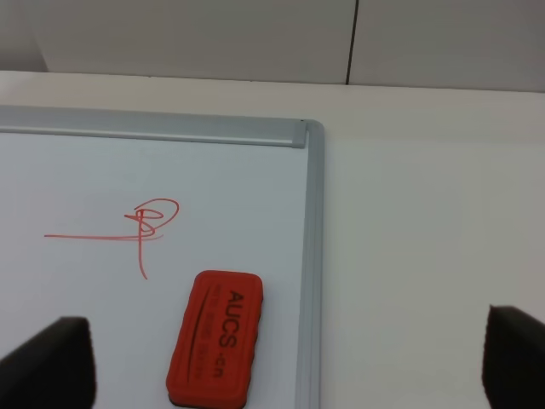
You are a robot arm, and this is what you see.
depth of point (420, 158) 55.2 centimetres
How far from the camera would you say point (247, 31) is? 60.9 centimetres
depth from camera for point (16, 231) 49.1 centimetres
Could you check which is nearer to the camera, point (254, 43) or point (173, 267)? Point (173, 267)
